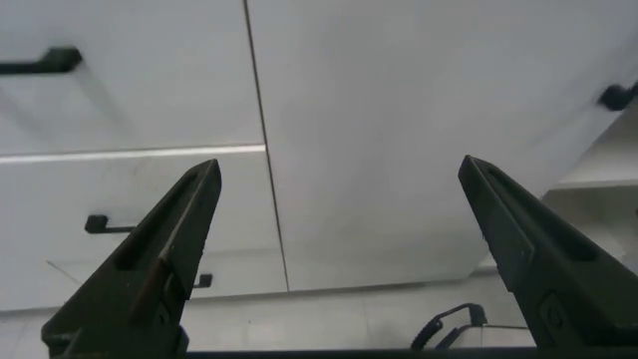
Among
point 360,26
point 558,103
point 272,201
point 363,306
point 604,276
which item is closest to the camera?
point 604,276

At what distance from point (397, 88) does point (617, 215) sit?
762 millimetres

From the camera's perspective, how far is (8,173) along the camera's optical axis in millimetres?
341

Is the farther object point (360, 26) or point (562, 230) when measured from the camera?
point (360, 26)

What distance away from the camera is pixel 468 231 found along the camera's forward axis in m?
0.54

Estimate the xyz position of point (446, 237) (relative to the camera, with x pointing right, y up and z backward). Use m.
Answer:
(0.217, -0.091, -0.549)

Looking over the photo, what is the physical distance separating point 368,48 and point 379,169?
0.16 m

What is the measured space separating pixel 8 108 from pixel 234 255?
34.0cm

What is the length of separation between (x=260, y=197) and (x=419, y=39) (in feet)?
0.83

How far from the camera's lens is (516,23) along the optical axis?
253mm

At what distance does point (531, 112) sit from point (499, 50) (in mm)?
98

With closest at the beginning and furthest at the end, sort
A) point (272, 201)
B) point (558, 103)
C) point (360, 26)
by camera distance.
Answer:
point (360, 26) < point (558, 103) < point (272, 201)

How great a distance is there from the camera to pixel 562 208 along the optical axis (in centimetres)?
78.0

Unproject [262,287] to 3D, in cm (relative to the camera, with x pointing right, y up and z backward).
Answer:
(-11.2, -21.0, -65.8)

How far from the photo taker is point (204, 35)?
24.2cm

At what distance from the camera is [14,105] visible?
0.28m

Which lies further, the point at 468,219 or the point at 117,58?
the point at 468,219

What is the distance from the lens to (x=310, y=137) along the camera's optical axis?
13.14 inches

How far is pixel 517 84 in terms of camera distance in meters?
0.30

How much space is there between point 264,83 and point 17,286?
2.079 feet

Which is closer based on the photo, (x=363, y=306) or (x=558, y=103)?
(x=558, y=103)

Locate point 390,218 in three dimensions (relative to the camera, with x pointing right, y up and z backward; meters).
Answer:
(0.107, -0.052, -0.480)

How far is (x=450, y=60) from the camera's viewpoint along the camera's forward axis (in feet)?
0.90
